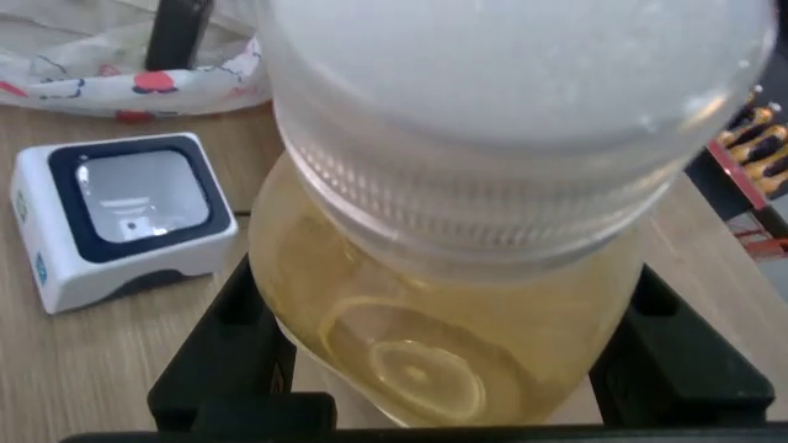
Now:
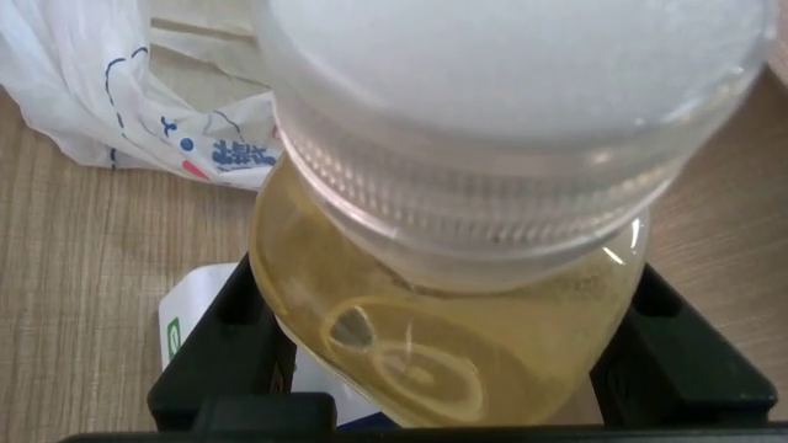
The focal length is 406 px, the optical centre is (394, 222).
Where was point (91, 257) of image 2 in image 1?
out of view
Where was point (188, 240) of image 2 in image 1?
hidden
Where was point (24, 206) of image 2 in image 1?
out of view
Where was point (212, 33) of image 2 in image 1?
out of view
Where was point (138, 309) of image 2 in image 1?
out of view
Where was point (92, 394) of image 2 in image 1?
out of view
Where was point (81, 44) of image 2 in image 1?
out of view
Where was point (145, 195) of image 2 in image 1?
out of view
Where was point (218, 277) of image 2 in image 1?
[42, 152]
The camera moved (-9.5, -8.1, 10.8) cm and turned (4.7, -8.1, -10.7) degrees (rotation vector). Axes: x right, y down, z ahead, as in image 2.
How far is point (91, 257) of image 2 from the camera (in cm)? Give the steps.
In image 1: out of view, so can't triangulate
Depth: about 19.6 cm
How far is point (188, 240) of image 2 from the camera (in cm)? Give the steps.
In image 1: hidden, so can't triangulate
Depth: about 22.8 cm
